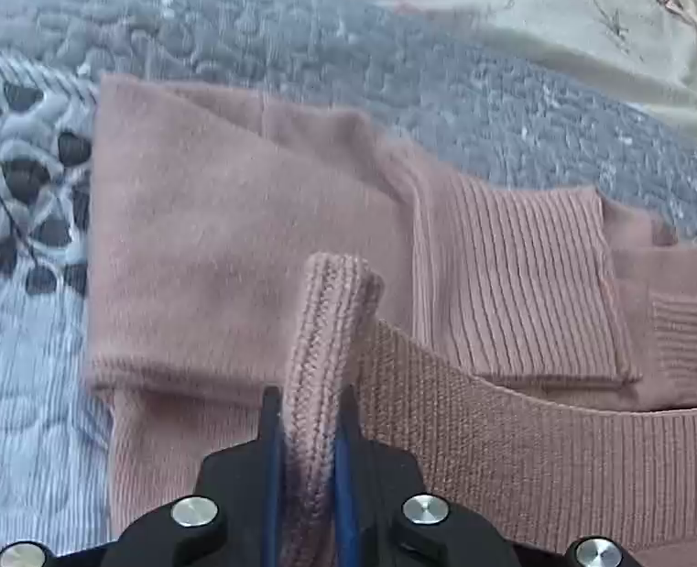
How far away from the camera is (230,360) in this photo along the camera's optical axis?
23.2cm

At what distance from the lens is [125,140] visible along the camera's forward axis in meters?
0.252

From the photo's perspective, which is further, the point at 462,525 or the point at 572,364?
the point at 572,364

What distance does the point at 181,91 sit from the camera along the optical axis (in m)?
0.293

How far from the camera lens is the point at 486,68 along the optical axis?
46.9 cm

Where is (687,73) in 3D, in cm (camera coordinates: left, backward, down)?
(-49.3, -66.3, -29.1)

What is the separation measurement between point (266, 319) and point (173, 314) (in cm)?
4.5

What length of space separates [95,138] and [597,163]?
1.399 feet

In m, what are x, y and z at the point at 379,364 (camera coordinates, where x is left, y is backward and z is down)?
(-0.008, -0.150, 0.022)

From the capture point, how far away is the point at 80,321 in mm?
226

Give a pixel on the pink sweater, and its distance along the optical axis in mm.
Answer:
[215, 202], 262 mm

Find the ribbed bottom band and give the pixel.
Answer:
(582, 441)

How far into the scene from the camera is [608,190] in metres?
0.470

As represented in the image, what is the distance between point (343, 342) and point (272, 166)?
7.10 inches

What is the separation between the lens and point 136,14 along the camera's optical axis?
0.293 meters

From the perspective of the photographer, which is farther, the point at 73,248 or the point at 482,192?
the point at 482,192

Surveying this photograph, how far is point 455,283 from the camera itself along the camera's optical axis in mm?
313

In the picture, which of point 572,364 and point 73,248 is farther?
point 572,364

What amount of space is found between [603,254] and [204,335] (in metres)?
0.282
